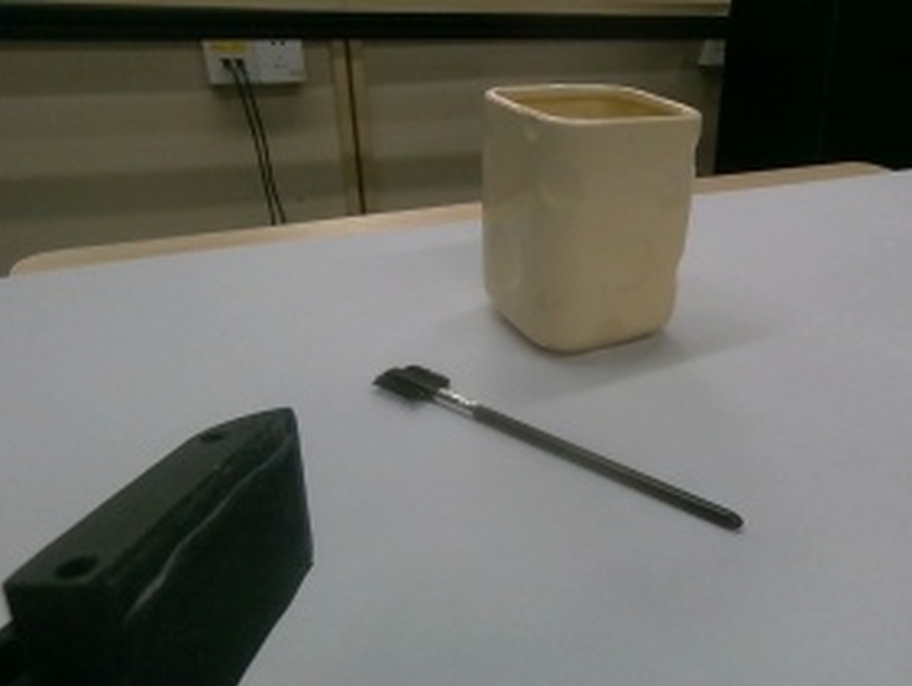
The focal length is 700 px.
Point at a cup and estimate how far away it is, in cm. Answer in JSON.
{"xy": [590, 143], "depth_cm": 27.9}
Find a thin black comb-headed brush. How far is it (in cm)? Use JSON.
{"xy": [418, 383], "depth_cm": 30.4}
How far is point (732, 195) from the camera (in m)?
0.578
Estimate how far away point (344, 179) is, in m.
1.487
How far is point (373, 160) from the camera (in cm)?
151.3
